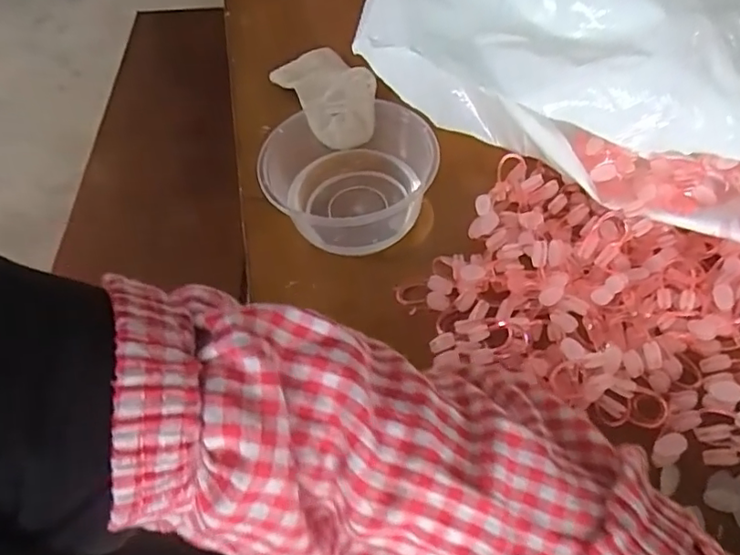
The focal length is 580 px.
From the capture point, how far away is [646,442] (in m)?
0.309

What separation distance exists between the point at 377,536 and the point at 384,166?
0.280 metres

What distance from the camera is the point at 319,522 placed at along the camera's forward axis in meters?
0.243

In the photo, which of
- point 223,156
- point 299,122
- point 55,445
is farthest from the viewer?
point 223,156

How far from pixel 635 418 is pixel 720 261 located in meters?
0.127

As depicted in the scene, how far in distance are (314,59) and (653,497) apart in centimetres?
43.8

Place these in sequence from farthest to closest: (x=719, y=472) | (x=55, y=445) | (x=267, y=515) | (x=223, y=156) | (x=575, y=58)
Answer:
(x=223, y=156)
(x=575, y=58)
(x=719, y=472)
(x=267, y=515)
(x=55, y=445)

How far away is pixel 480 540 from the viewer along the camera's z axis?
0.214m

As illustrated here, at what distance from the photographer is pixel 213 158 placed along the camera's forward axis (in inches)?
36.08

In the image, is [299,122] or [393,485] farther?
[299,122]

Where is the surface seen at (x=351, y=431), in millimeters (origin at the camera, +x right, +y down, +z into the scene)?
(-6, 56, 212)

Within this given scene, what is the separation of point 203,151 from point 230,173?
0.169 ft

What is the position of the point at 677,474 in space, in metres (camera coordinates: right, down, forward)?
(0.171, 0.109, 0.308)

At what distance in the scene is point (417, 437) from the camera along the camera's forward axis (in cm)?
22.0

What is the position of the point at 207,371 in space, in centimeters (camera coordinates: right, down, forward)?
(-5.3, 3.1, 19.7)

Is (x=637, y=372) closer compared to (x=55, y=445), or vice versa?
(x=55, y=445)

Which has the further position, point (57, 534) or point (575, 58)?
point (575, 58)

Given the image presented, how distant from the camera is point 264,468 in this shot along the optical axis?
18.8 centimetres

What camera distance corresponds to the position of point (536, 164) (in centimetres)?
43.5

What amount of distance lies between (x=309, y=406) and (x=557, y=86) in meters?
0.239

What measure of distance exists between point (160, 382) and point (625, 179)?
317 mm

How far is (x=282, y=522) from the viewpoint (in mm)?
197

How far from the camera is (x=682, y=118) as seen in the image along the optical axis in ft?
1.108
